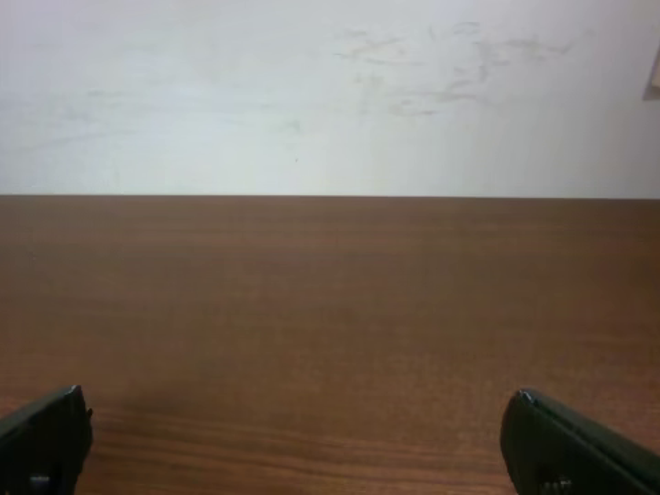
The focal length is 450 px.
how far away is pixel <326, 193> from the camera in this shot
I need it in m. I'd say 0.630 m.
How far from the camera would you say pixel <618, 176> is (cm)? About 60.1 cm from the camera.
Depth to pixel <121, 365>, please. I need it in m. Approximately 0.344 m.
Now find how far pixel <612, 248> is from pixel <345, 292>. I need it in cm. That's roughly 30.2 cm.
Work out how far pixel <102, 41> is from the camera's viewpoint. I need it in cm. Around 54.0 cm.
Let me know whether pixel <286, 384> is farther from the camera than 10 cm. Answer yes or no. Yes
